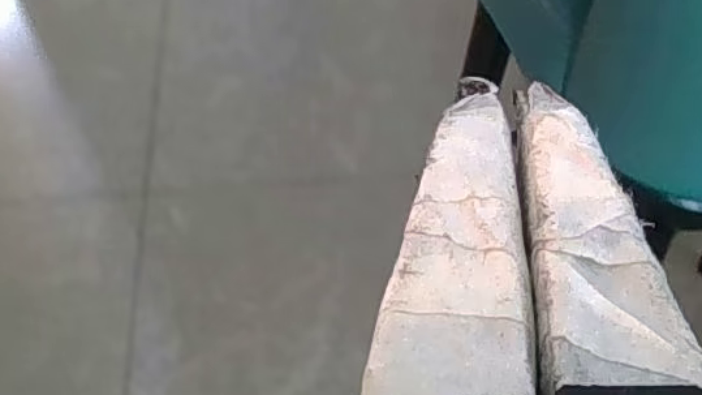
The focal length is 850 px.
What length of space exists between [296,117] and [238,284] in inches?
12.96

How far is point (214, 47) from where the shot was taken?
1.439 m

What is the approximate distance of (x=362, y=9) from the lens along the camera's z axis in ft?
4.987

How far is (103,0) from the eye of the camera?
153.6cm

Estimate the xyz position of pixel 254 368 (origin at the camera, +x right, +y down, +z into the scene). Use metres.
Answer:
(-0.108, 0.197, 1.001)

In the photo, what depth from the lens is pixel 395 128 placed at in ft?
4.251

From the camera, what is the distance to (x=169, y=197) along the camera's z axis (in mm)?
1193

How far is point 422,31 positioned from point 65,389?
0.835 meters

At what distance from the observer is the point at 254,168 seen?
1231 mm

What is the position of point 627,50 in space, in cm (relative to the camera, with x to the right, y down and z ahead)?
(13.6, -7.2, 40.0)

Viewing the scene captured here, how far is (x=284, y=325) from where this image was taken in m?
1.041

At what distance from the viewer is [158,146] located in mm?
1266

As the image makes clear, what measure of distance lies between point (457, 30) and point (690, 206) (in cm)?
108.1

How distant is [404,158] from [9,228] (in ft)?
1.780

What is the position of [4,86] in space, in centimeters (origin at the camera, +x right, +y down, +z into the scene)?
(-53.4, -17.4, 136.1)

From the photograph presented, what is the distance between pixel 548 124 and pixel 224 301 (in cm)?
97.7

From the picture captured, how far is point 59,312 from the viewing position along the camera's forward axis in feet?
3.466

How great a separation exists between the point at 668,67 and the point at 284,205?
2.747 ft
